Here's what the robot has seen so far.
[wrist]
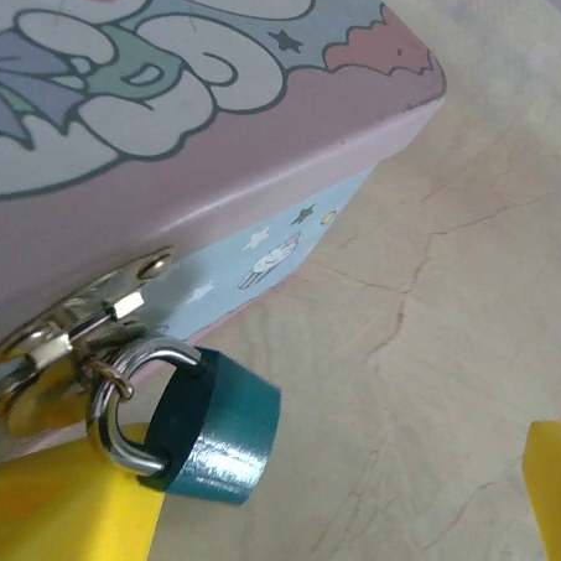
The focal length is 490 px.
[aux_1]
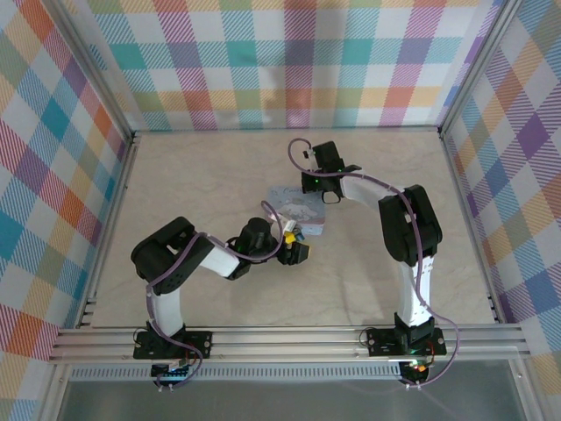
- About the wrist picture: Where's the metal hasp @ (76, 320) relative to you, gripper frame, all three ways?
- 33 mm to the left / 40 mm up / 18 mm back
